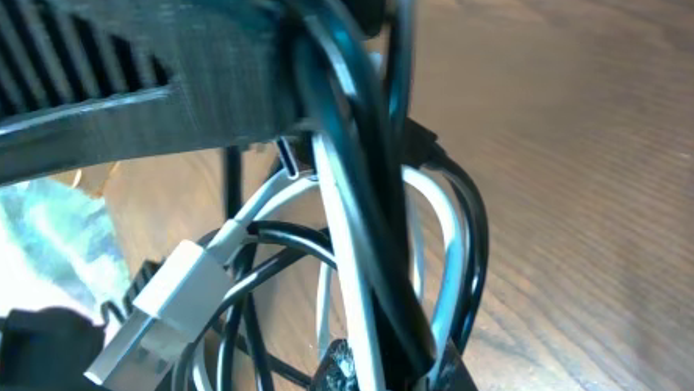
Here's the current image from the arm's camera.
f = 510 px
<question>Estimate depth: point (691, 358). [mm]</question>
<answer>208 millimetres.</answer>
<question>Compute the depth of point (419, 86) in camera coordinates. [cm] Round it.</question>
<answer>40 centimetres.</answer>
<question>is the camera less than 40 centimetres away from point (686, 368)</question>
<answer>Yes.</answer>
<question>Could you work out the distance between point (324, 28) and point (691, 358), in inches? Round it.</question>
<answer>9 inches.</answer>
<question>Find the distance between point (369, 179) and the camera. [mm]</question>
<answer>76 millimetres.</answer>
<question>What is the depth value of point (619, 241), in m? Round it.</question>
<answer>0.25 metres.</answer>
